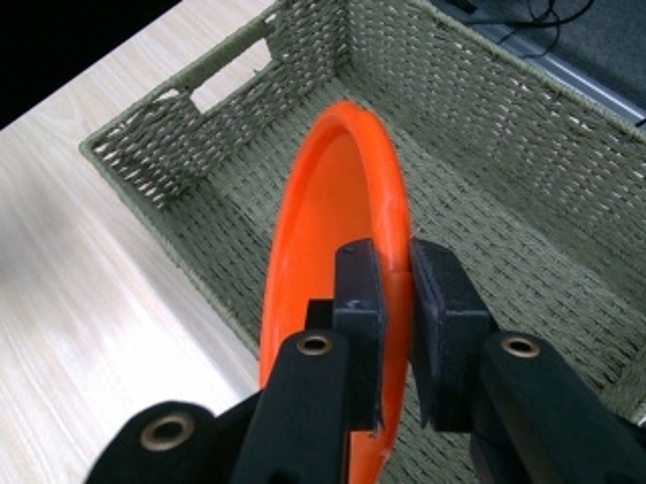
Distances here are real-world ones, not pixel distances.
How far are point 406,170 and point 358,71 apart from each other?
0.129 m

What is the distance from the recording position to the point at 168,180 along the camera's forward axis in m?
0.403

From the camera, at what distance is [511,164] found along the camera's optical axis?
373 millimetres

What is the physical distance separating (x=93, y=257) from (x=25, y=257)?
0.243 feet

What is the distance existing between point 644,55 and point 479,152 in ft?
4.428

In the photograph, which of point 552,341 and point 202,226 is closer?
point 552,341

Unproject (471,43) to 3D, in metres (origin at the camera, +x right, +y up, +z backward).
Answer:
(0.110, 0.147, -0.317)

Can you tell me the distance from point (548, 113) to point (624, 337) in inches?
7.08

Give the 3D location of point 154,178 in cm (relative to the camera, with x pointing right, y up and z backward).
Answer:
(-14.6, 5.5, -39.0)

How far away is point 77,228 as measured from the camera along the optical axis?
0.446m

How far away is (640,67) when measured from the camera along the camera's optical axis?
1.293 metres

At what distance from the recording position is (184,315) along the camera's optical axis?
0.390 meters

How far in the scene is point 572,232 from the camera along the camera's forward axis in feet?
1.175

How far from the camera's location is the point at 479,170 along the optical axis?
1.285 feet

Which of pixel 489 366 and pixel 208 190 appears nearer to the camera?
pixel 489 366

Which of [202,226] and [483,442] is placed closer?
[483,442]

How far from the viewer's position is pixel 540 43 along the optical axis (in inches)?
54.81

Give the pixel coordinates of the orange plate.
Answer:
[321, 243]
